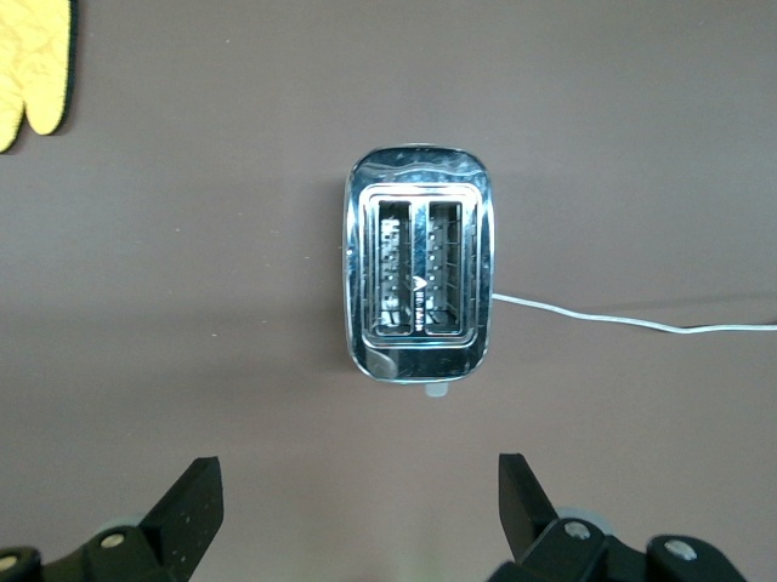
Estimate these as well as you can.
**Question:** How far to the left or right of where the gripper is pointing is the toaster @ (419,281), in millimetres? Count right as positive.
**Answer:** 43

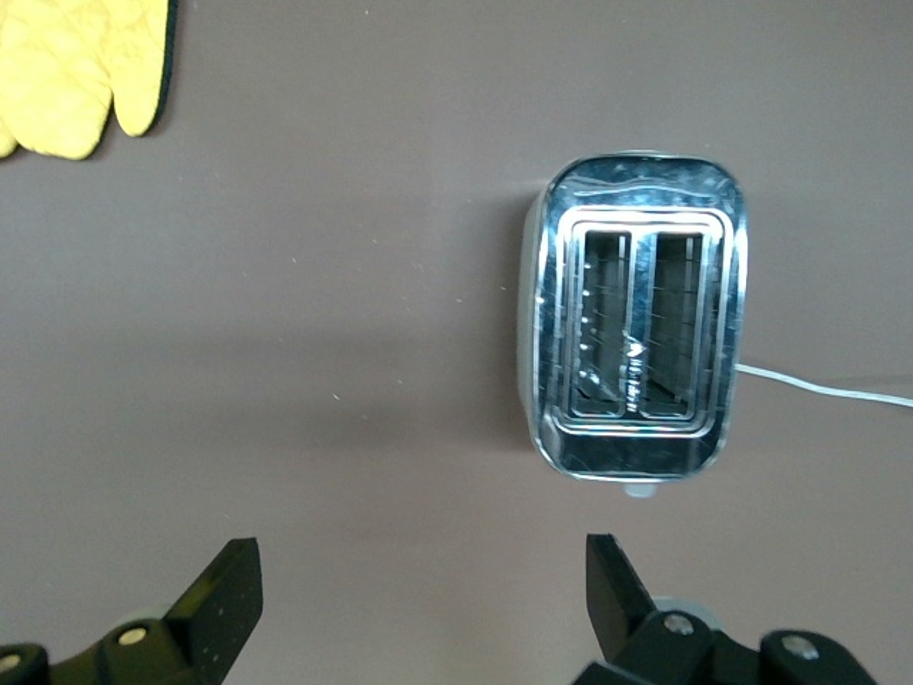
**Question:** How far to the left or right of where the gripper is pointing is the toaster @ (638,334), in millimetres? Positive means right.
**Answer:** 145

